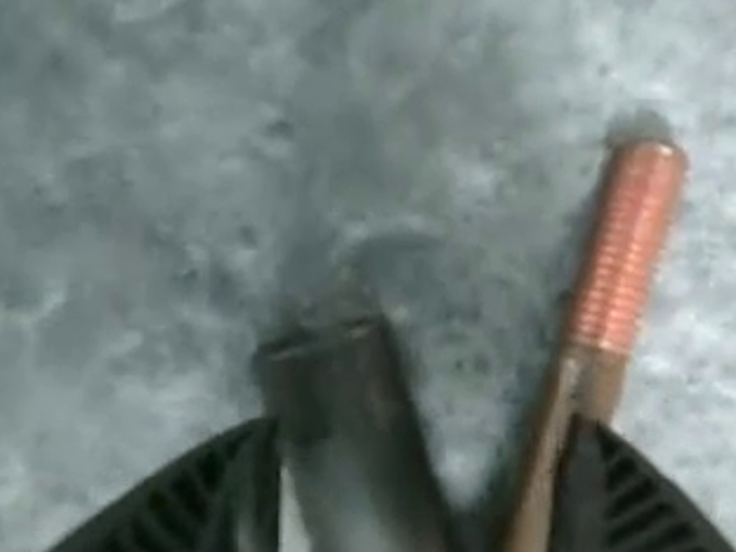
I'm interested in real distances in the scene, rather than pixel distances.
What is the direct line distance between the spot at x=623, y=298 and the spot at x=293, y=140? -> 46mm
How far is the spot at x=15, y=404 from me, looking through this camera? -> 132mm
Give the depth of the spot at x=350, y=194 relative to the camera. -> 136mm
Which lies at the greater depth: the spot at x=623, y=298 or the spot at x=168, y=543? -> The spot at x=623, y=298
